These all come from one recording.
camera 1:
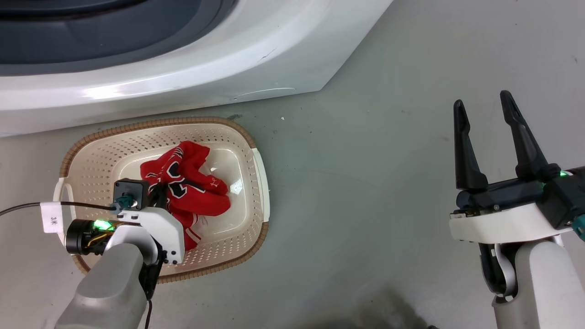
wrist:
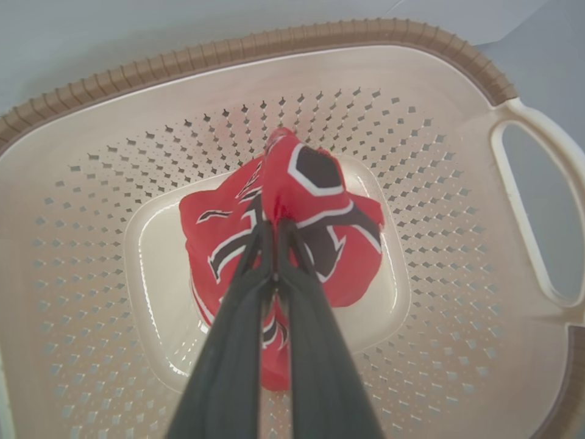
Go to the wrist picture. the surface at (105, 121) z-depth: 16.5cm
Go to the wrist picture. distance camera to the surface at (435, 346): 24.6cm
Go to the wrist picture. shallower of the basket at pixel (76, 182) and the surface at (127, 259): The basket at pixel (76, 182)
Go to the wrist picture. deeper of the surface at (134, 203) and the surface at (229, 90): The surface at (134, 203)
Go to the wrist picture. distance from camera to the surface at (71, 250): 19.2cm
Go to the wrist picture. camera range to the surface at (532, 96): 32.8cm
